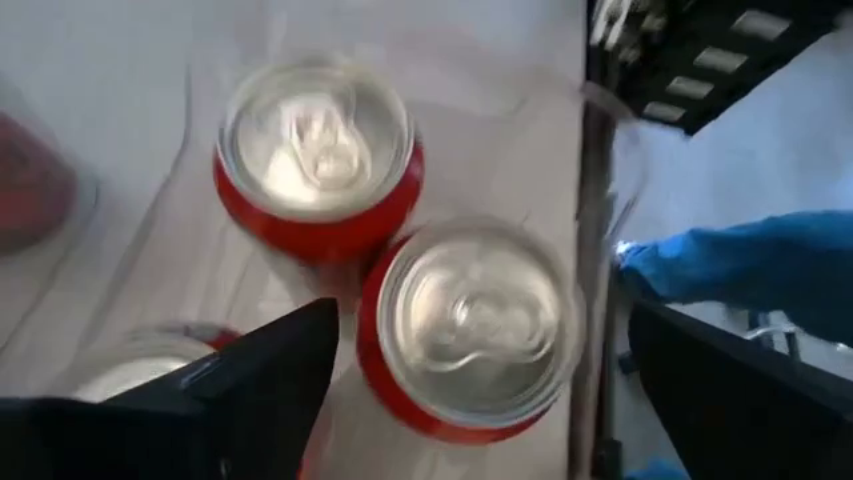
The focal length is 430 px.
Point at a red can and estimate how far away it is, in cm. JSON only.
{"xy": [317, 162], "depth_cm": 11.9}
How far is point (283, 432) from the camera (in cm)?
7.9
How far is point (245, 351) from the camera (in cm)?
7.5
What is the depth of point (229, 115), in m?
0.119
